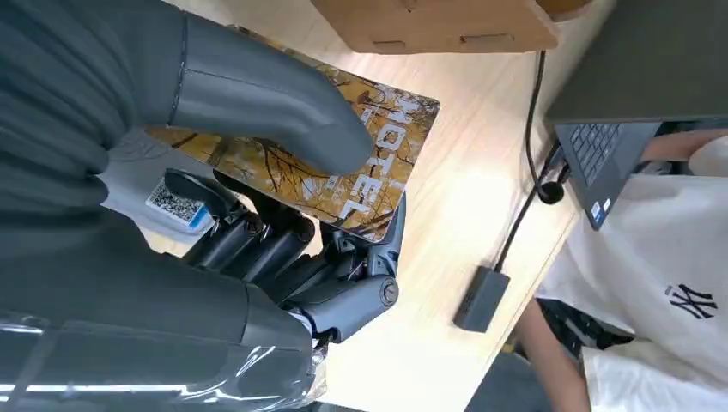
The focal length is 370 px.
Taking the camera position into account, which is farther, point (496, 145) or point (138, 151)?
point (496, 145)

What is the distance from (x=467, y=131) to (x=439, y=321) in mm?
221

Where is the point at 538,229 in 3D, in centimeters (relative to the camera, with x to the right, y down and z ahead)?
(24.9, 3.0, 52.9)

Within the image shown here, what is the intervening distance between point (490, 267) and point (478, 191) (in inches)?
4.82

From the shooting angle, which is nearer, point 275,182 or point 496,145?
point 275,182

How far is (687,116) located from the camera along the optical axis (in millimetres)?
261

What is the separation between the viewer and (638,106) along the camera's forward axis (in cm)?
30.4

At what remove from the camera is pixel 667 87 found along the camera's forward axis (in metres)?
0.287

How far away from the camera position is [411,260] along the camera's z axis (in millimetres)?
364

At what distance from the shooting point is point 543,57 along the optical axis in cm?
39.1

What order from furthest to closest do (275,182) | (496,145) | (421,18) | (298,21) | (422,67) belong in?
(496,145) → (422,67) → (298,21) → (421,18) → (275,182)

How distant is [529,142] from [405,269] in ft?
0.696

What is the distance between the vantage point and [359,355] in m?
0.362

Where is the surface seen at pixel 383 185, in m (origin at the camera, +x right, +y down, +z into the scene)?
(0.006, -0.007, 0.122)

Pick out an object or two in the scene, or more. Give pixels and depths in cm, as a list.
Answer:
- card (391, 162): 12.3 cm

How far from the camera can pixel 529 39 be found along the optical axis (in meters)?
0.146

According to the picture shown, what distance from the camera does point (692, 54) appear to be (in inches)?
11.20

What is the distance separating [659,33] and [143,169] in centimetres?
42.2
